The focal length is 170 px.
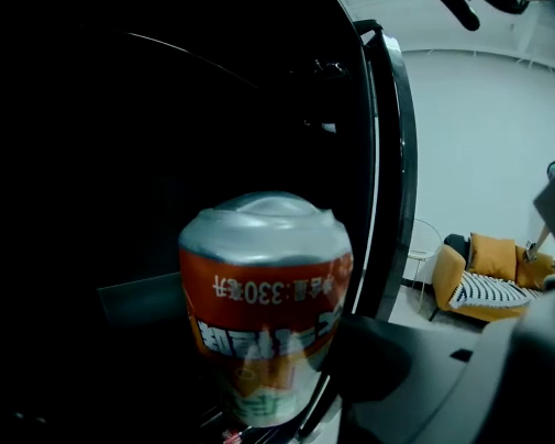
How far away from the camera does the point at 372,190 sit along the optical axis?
0.203m

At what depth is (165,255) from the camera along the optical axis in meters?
0.272

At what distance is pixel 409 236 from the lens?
0.202m

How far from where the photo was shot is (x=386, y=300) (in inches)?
8.05

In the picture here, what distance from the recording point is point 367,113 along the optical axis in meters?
0.195

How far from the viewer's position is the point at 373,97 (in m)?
0.191

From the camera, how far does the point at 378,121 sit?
0.195 meters

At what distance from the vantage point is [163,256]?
269 millimetres
